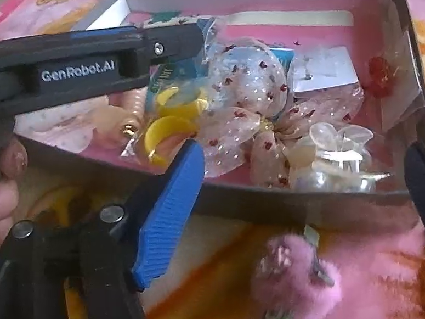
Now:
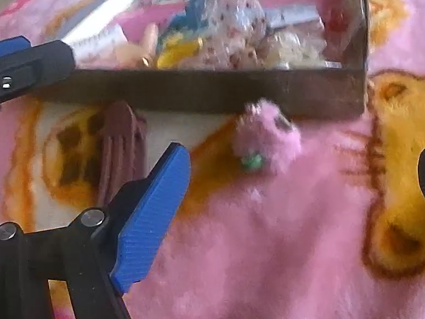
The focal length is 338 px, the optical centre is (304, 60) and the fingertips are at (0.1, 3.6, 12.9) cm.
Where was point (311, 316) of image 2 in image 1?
out of view
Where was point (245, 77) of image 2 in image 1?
[264, 197]
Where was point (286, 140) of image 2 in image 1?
[323, 298]
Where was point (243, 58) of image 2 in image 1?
[258, 148]
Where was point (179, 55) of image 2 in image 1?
[174, 126]
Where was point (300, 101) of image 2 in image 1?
[337, 219]
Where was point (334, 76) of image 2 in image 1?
[383, 201]
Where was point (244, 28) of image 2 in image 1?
[258, 99]
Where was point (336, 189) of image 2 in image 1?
out of view
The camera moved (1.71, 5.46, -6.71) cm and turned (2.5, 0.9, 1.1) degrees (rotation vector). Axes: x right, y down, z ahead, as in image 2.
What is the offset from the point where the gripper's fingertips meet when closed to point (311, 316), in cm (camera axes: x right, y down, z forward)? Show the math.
Same point in image 1: out of view, so can't triangulate
Depth ≈ 11.5 cm
Right of the camera ≈ 0.3 cm
Down from the camera ≈ 11.1 cm
Offset = (right, down, depth) - fingertips = (0.3, 11.1, 11.5) - (0.1, 3.6, 12.9) = (0.2, 7.5, -1.4) cm
Between the fingers? no
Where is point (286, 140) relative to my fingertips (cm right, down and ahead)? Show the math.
Same point in image 1: (323, 298)
Lens distortion: too large to triangulate
Depth ≈ 16.8 cm
Right of the camera = (x - centre x) × depth / focal length = (286 - 304) × 16.8 / 338 = -0.9 cm
Down from the camera = (y - centre y) × depth / focal length = (140 - 60) × 16.8 / 338 = 4.0 cm
Offset = (right, down, depth) - fingertips = (-0.9, 4.0, 16.8) - (0.1, 3.6, 12.9) = (-1.0, 0.4, 3.9) cm
Between the fingers? no
